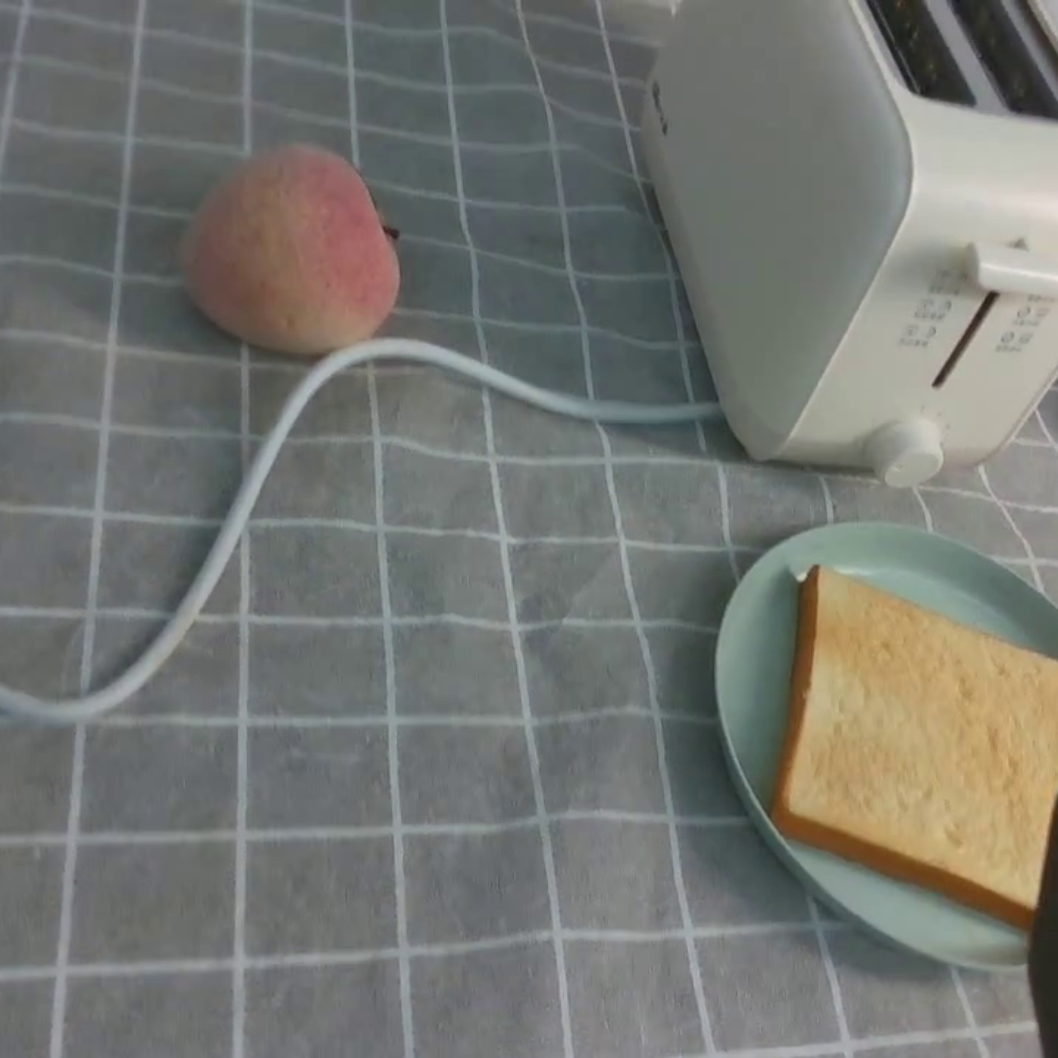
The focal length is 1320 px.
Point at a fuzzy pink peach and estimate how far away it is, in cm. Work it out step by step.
Position in the image: (290, 259)
Edges: (252, 159), (320, 353)
Size in pixels = √((320 - 252)² + (353 - 159)²) = 206 px
Actual size ≈ 7.2 cm
Distance from the camera = focal length · actual size / size in pixels = 1320 · 7.2 / 206 = 46.1 cm
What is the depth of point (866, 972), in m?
0.44
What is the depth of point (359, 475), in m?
0.49
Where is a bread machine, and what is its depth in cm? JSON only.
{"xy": [897, 163], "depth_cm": 44.2}
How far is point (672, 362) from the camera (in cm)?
59.5
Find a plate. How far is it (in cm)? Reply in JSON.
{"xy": [923, 567], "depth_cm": 53.4}
